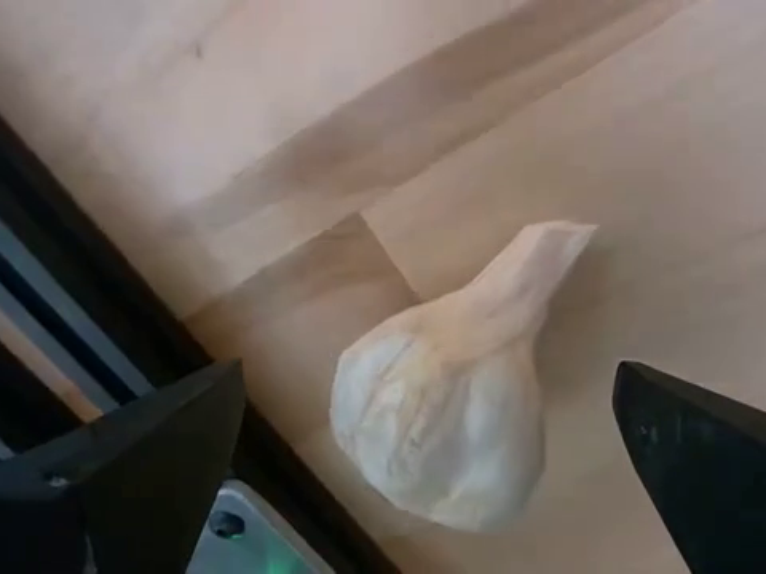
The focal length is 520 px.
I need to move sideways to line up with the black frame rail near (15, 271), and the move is 9.9 centimeters to the left.
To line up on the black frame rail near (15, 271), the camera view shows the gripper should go up.
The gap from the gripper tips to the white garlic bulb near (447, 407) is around 1.6 centimeters.
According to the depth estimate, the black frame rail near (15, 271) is 12.2 centimeters from the camera.
